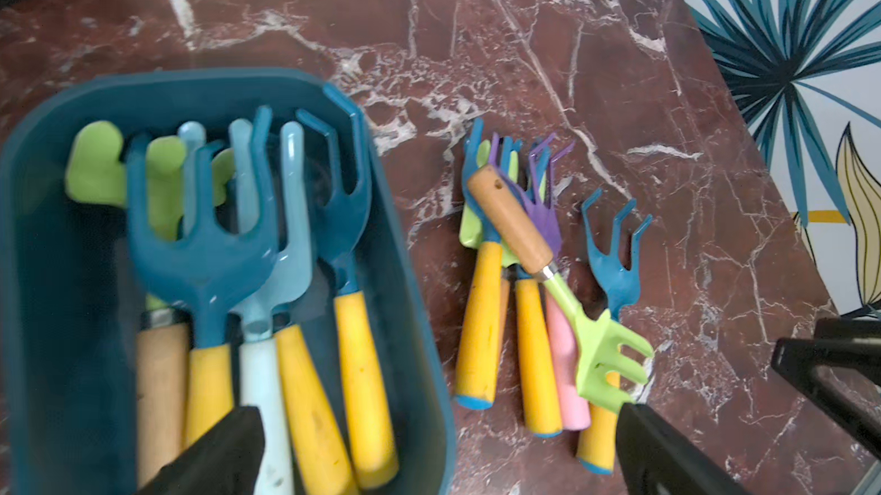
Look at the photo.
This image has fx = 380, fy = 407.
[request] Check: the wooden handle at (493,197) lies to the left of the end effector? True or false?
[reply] false
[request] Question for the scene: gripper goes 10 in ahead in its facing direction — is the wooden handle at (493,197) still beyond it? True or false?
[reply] false
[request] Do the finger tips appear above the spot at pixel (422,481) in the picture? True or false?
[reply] true
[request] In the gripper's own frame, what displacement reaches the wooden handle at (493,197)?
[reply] right 1.5 in, down 0.9 in, forward 6.8 in
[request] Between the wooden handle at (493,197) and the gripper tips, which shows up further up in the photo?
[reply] the wooden handle at (493,197)
